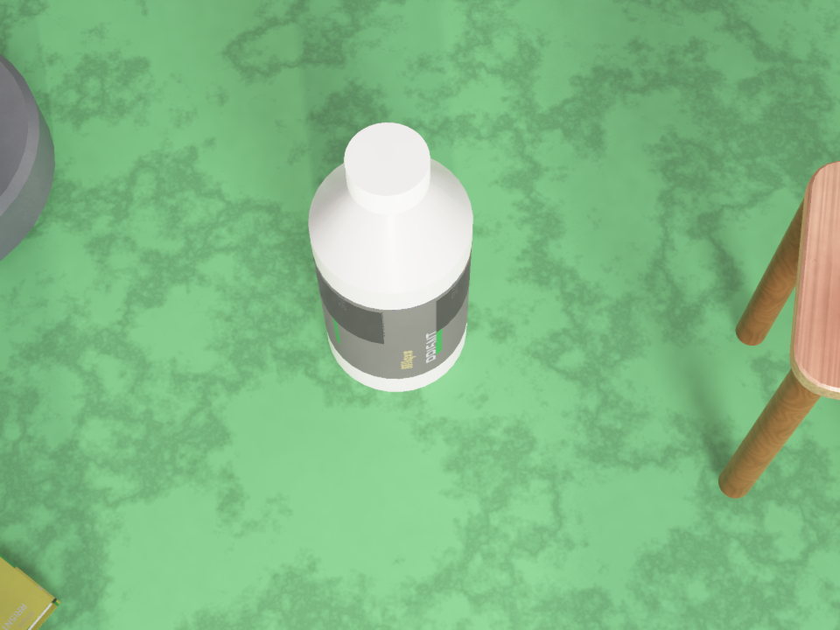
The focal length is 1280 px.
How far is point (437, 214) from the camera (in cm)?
46.8
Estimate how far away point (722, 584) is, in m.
0.528
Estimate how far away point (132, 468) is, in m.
0.551
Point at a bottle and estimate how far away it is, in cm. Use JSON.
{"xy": [393, 260], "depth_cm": 46.7}
